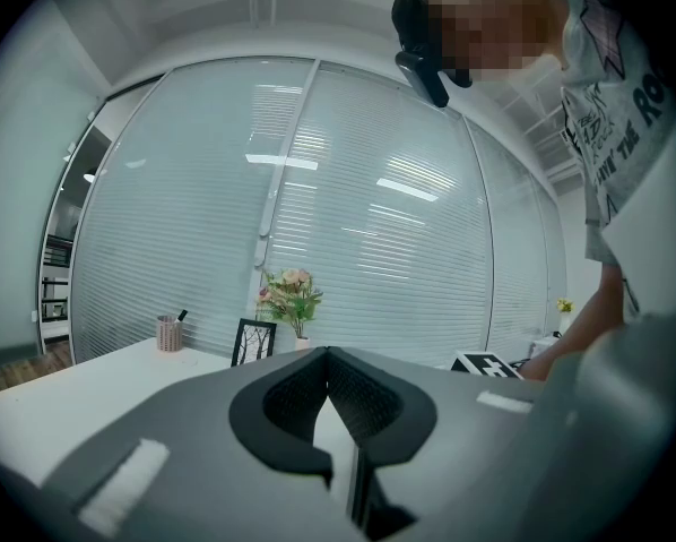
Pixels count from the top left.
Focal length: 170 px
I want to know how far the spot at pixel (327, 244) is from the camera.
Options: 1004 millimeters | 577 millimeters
577 millimeters
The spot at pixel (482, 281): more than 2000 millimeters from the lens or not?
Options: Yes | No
No
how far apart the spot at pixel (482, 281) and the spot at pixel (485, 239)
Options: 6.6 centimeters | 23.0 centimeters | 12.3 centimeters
23.0 centimeters
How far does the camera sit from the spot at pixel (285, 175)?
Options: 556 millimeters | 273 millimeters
556 millimeters
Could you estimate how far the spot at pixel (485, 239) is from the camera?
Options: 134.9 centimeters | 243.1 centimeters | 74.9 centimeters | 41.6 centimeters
74.9 centimeters
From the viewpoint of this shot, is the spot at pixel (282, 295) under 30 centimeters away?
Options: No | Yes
No
